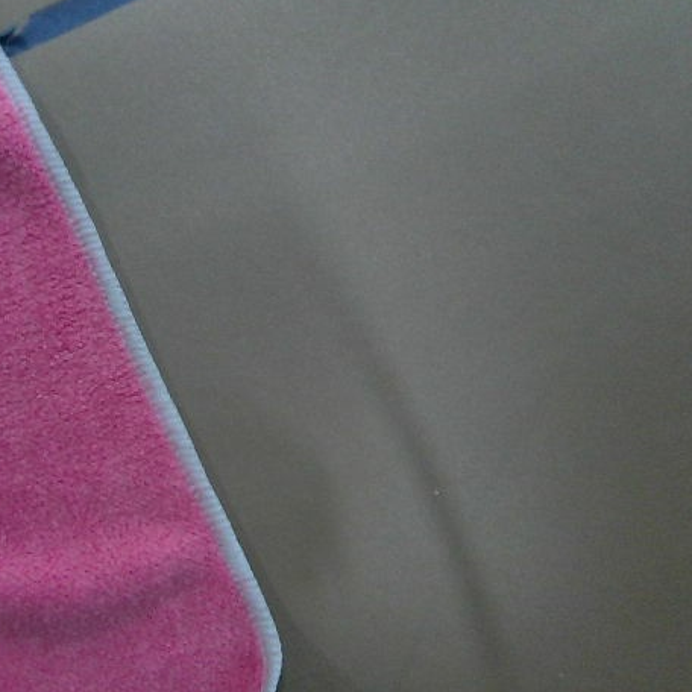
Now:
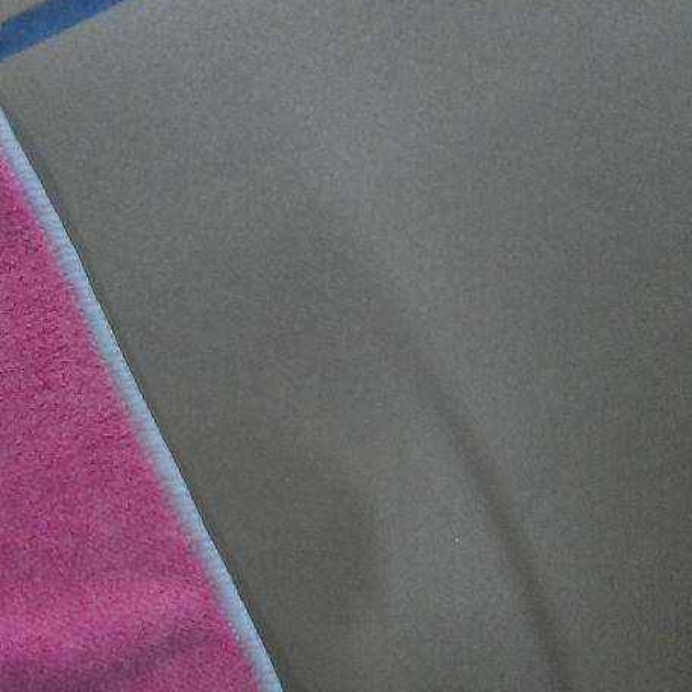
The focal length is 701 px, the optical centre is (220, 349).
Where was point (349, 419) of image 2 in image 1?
[341, 381]
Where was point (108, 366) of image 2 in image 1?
[121, 329]
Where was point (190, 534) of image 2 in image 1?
[193, 484]
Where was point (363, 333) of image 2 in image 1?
[355, 302]
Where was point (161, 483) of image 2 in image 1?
[168, 436]
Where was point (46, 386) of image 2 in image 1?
[65, 346]
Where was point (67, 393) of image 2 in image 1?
[84, 354]
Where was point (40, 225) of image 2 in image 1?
[62, 200]
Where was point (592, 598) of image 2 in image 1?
[562, 548]
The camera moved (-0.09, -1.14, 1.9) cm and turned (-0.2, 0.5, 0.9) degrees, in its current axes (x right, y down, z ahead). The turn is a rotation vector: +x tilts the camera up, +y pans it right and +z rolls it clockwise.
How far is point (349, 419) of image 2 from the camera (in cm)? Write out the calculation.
Same point in image 1: (341, 381)
Lens distortion: small
Without the rotation = (341, 381) rotated by (0.2, -0.5, -0.9) degrees = (335, 377)
Disparity in y = 377 − 419 = -42 px
Pixels from centre = 377 − 349 = 28 px
Depth = (focal length × move down − pixels from centre × move ahead) / disparity = (701 × (-1.14) − 28 × 1.9) / (-42) = (-799.14 − 53.2) / (-42) = -852.34 / (-42) = 20.3 cm
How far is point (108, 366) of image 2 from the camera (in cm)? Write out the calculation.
Same point in image 1: (121, 329)
Lens distortion: small
Without the rotation = (121, 329) rotated by (0.2, -0.5, -0.9) degrees = (114, 328)
Disparity in y = 328 − 366 = -38 px
Pixels from centre = 328 − 349 = -21 px
Depth = (focal length × move down − pixels from centre × move ahead) / disparity = (701 × (-1.14) − (-21) × 1.9) / (-38) = (-799.14 − (-39.9)) / (-38) = -759.24 / (-38) = 20.0 cm
